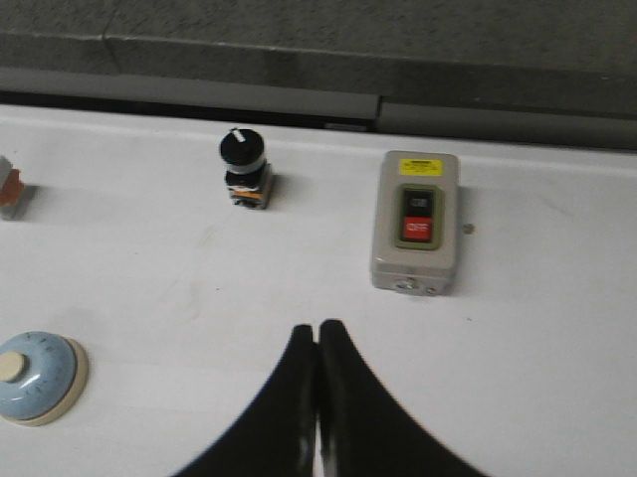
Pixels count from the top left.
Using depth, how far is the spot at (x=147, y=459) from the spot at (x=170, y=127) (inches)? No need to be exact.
11 inches

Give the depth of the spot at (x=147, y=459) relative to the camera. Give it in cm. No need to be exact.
33 centimeters

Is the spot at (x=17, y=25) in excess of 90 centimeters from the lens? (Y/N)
N

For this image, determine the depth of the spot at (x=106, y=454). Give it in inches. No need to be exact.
13 inches

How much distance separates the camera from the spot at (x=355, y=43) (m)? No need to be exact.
0.37 meters

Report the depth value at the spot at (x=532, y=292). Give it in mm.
369 millimeters

